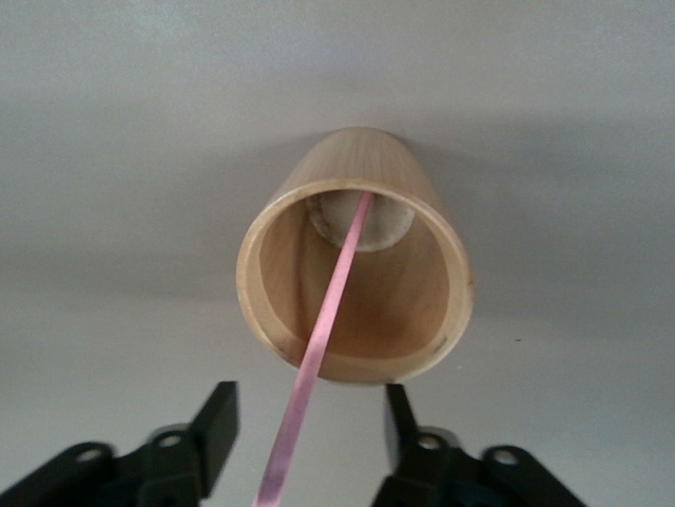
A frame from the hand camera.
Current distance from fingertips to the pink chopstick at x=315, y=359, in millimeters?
25
